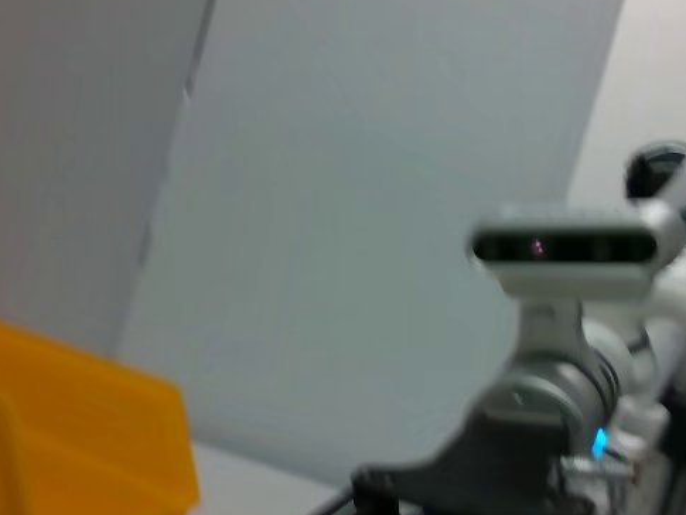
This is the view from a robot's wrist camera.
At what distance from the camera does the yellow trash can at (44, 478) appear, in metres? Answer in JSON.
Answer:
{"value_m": 0.527}
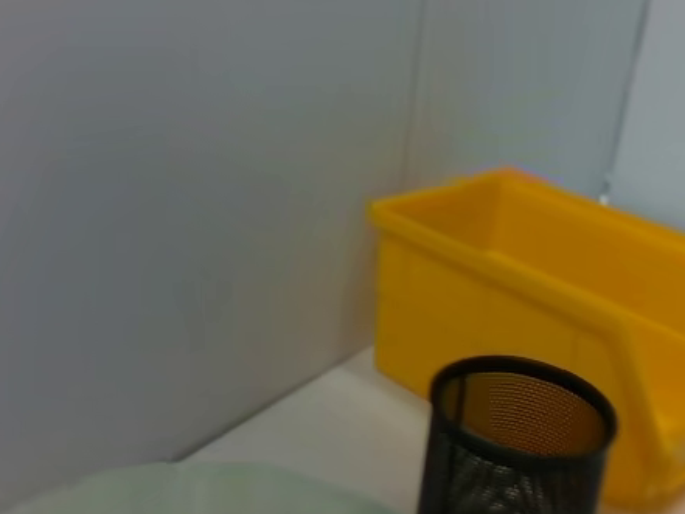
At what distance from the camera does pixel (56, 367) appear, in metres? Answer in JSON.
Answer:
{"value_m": 0.436}
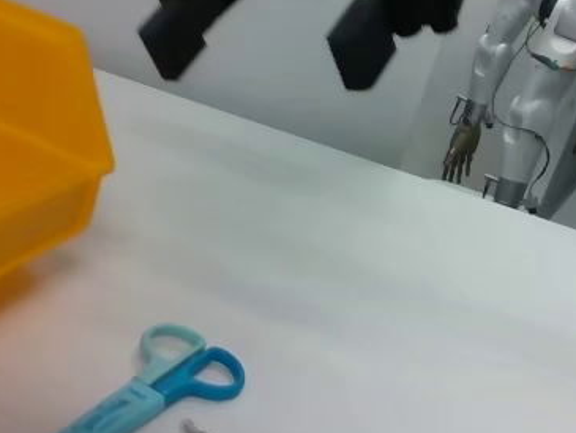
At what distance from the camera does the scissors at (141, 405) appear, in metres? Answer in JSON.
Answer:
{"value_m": 0.408}
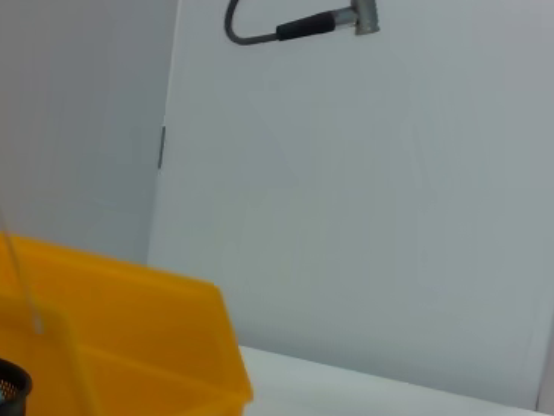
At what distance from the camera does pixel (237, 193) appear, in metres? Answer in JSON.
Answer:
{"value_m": 0.933}
